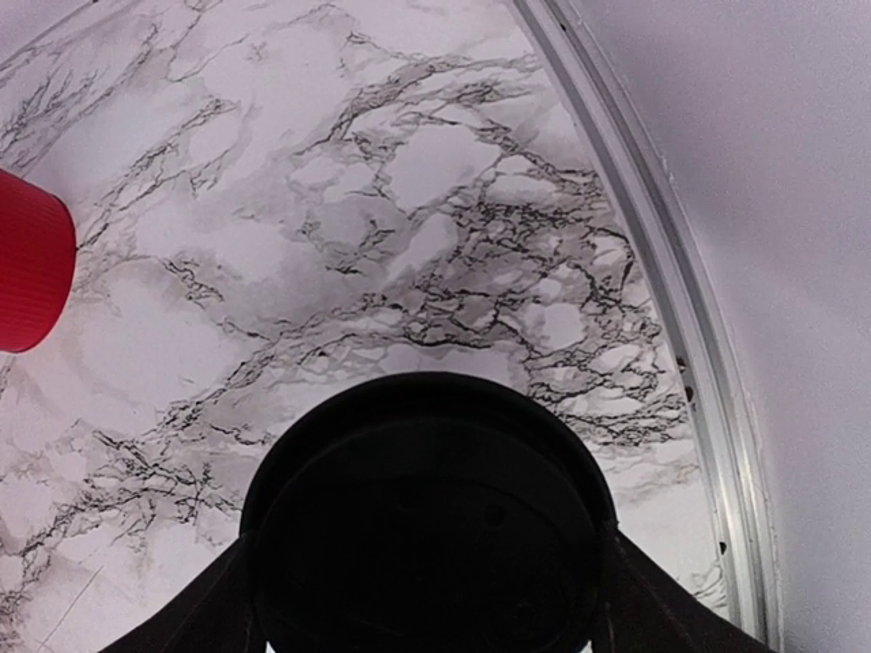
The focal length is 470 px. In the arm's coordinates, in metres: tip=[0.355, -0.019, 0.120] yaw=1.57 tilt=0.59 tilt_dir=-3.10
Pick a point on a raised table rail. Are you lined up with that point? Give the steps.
Raised table rail: at (682, 313)
Going straight down, the gripper lands at: (429, 560)
Offset right in the image ≈ 0.140 m
Offset up in the image ≈ 0.073 m
Image right, in the arm's axes = (cos(yaw), sin(yaw)) = (cos(1.57), sin(1.57)) = (0.001, 1.000)
Image up, in the arm's axes = (-sin(yaw), cos(yaw)) = (-1.000, 0.001)
Move = offset right × image right + offset up × image up = 0.140 × (0.001, 1.000) + 0.073 × (-1.000, 0.001) = (-0.073, 0.140) m
New position = tip + move = (0.355, -0.019) + (-0.073, 0.140) = (0.282, 0.121) m
Distance to move = √((-0.073)² + 0.140²) = 0.158 m
Lined up (within 0.02 m)? 0.158 ≥ 0.02, so no
